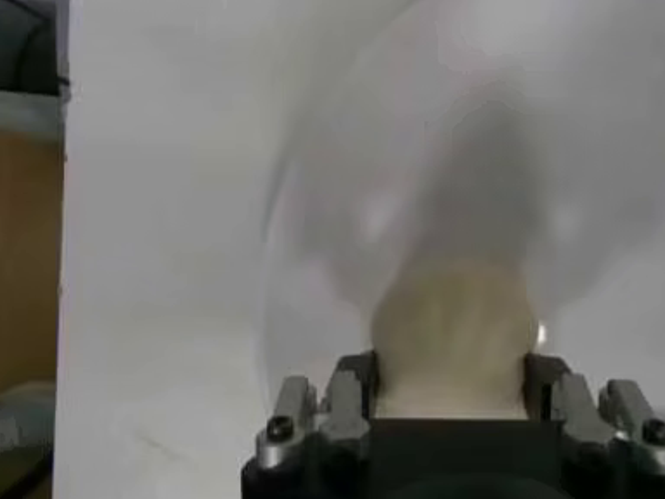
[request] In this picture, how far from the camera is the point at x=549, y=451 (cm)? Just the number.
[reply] 14.5
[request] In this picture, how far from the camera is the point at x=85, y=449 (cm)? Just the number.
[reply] 28.7
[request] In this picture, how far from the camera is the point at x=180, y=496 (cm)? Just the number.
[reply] 28.0
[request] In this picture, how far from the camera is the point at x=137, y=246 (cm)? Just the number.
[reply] 27.3
